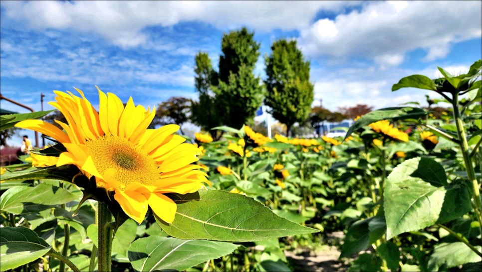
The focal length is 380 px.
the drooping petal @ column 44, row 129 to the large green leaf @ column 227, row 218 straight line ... 0.216 meters
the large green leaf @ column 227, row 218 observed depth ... 0.399 meters
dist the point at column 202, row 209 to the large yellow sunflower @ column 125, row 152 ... 0.117 meters
